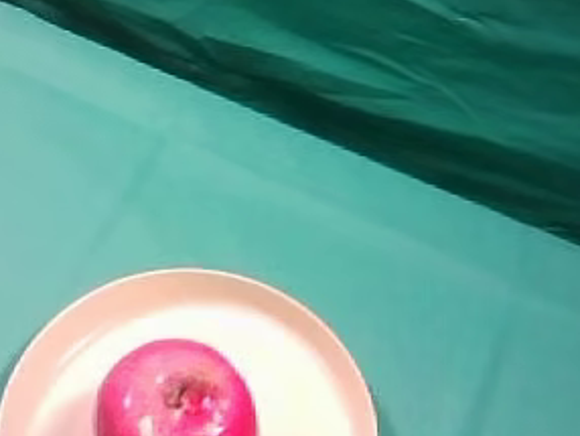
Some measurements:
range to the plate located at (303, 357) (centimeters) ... 57
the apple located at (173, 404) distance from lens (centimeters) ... 49
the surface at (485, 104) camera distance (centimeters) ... 63
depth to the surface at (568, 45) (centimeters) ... 59
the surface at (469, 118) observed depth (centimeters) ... 64
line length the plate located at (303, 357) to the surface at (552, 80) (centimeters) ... 18
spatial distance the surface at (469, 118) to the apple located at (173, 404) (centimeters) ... 24
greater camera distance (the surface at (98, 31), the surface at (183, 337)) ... surface at (98, 31)
